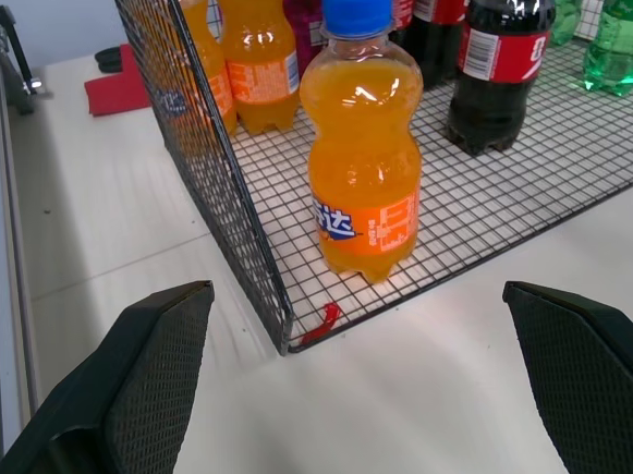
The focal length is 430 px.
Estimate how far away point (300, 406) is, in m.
0.223
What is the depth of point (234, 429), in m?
0.216
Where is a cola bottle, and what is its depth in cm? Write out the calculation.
Pixel: (507, 28)
Edges: (458, 65), (535, 79)
Size in the image = √((535 - 458)² + (79 - 65)²) = 78 px
Real size ≈ 5.7 cm
Distance = focal length × real size / size in the image = 430 × 5.7 / 78 = 31.4 cm
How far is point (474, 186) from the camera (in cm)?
33.7
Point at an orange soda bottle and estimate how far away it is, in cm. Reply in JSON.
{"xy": [361, 88], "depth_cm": 19.4}
